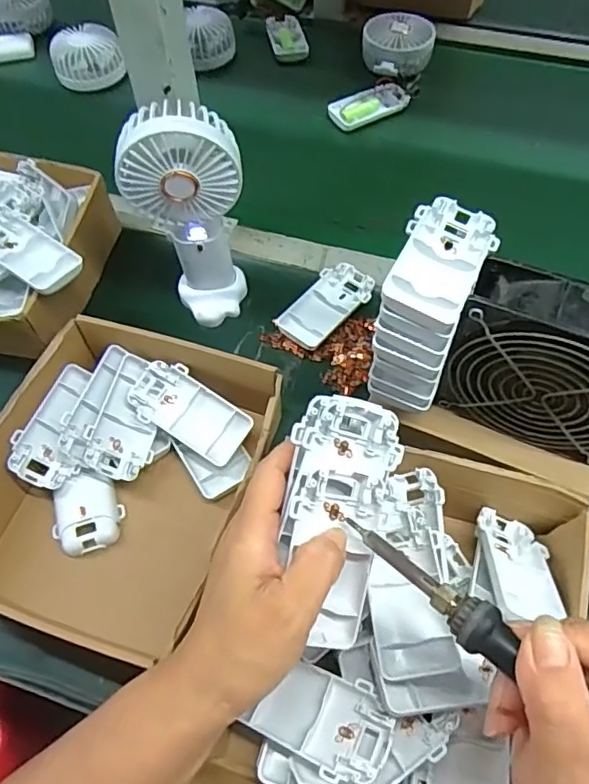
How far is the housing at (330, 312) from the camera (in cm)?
51.7
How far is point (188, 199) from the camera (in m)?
0.424
